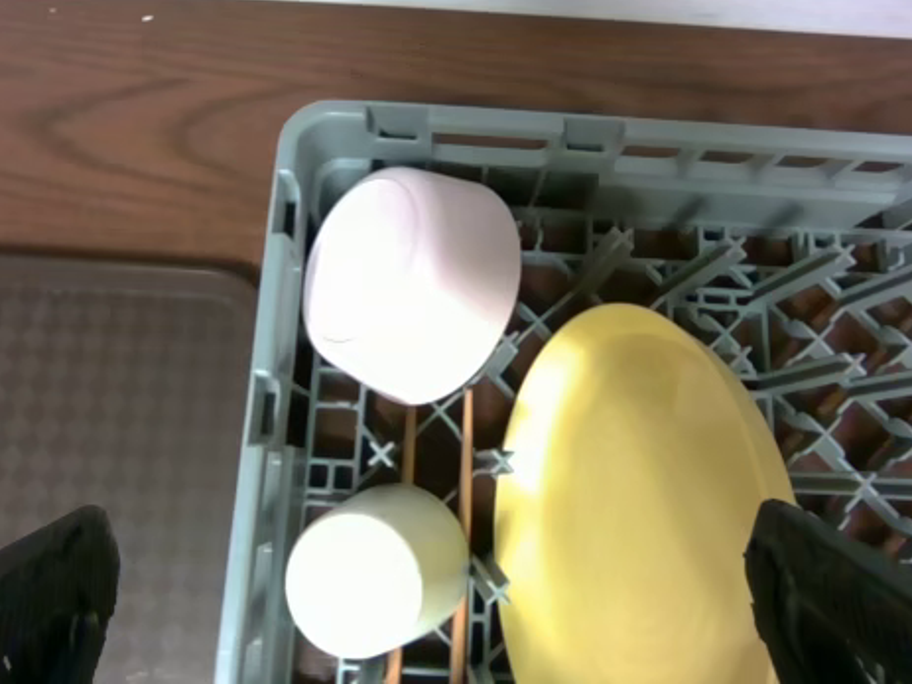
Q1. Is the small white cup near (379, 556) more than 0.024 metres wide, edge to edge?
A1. Yes.

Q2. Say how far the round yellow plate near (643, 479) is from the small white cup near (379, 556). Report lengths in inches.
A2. Looks like 4.3 inches.

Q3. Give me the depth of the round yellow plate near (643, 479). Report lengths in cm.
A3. I'd say 24.7 centimetres.

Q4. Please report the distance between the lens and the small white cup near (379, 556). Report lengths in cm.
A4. Around 25.5 centimetres.

